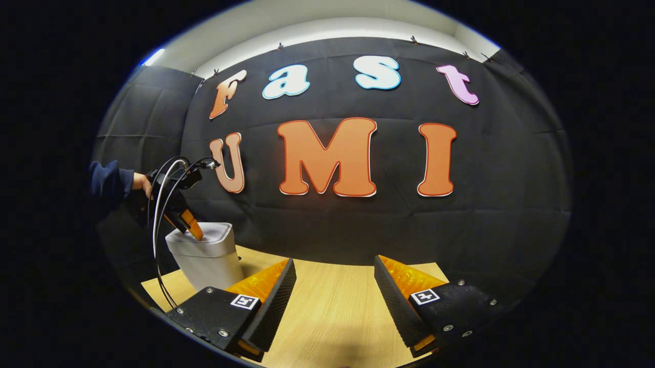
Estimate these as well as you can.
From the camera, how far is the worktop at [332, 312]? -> 36.1 centimeters
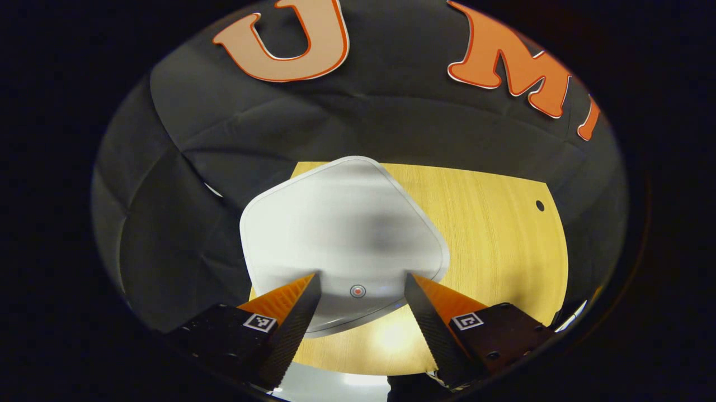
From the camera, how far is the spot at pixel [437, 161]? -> 55.2 centimeters
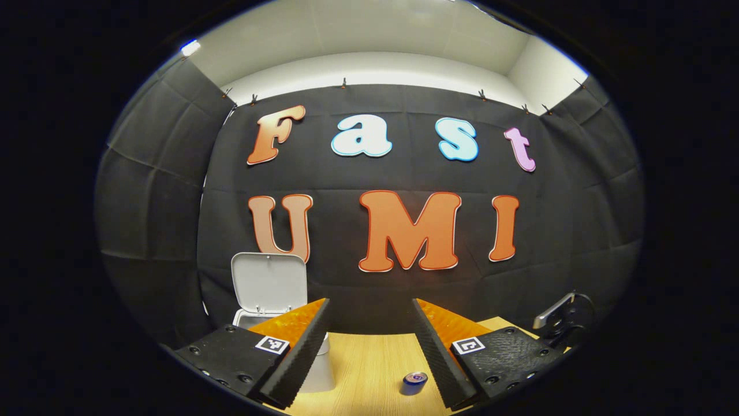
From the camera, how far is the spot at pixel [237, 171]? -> 74.9 centimeters
